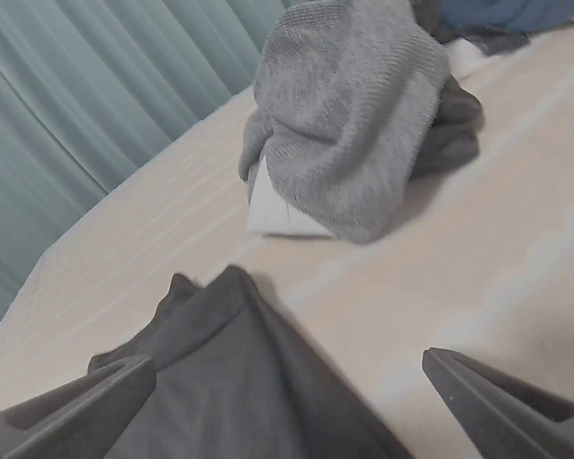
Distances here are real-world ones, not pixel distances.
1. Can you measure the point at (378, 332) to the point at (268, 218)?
Looks like 117 mm.
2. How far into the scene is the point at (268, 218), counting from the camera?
Close to 220 mm.
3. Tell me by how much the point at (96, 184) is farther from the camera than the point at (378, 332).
Something like 1233 mm.
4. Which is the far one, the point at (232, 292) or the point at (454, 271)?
The point at (232, 292), I'd say.
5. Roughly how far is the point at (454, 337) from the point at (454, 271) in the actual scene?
~35 mm
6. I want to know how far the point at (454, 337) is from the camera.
It's about 114 mm away.
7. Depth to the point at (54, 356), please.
322 mm, roughly.
